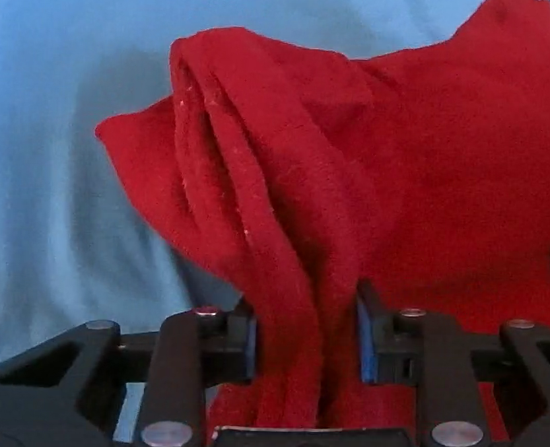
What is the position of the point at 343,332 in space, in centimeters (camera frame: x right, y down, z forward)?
(2.0, 3.3, 14.3)

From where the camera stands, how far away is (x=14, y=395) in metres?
0.069

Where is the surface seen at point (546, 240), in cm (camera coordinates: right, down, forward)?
(11.0, 0.9, 17.8)

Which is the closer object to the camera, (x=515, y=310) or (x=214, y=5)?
(x=515, y=310)

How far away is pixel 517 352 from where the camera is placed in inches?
3.22

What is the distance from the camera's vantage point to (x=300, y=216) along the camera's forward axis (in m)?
0.155

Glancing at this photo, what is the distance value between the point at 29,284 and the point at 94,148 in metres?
0.068

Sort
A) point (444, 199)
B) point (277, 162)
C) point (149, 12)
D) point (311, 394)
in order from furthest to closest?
point (149, 12), point (444, 199), point (277, 162), point (311, 394)

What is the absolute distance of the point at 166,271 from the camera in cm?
19.0

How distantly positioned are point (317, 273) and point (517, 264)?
87 millimetres

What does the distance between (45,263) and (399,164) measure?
5.80 inches

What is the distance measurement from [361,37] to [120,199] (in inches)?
7.46

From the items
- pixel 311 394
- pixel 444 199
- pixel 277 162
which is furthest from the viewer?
pixel 444 199

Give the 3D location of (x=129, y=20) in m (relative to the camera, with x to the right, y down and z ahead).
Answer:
(-0.083, -0.111, 0.248)

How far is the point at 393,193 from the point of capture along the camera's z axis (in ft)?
0.619

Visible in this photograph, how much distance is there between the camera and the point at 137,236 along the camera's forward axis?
0.632 feet

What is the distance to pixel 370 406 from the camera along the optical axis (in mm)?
141

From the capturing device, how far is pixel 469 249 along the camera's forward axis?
0.592 ft

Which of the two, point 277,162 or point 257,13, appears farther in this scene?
point 257,13

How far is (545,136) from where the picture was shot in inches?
7.65

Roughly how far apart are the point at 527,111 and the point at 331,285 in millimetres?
133

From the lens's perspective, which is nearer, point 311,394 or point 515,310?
point 311,394

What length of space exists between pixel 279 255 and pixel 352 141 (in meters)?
0.075
